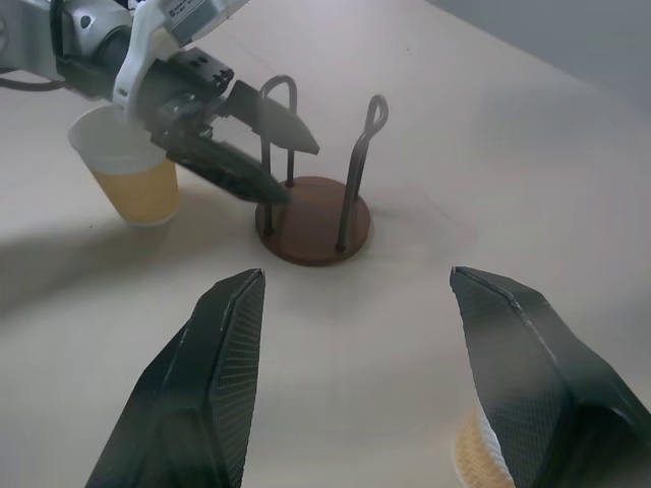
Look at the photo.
| depth to the spot at pixel (162,42) | 22.1 centimeters. |
| range the spot at pixel (177,46) to the spot at pixel (406,264) | 23.5 centimeters. |
| viewer distance to the spot at pixel (198,317) | 7.3 centimeters. |
| closer one (the spot at pixel (406,264), the spot at pixel (216,314)) | The spot at pixel (216,314). |
| the spot at pixel (208,470) observed depth | 6.3 centimeters. |
| camera range to the spot at pixel (177,46) | 23.3 centimeters. |
| the spot at pixel (452,285) depth | 10.4 centimeters. |
